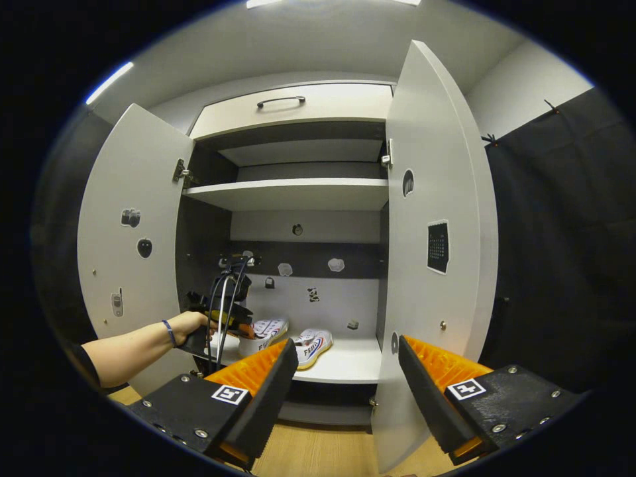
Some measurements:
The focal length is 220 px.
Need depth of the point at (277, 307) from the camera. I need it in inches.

26.5

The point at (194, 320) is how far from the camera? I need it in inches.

12.5

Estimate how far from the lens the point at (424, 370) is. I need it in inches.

3.3

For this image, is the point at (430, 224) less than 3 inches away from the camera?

no

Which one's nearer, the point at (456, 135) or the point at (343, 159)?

point at (456, 135)

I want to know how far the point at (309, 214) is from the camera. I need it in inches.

26.4

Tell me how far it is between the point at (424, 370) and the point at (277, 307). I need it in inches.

25.5

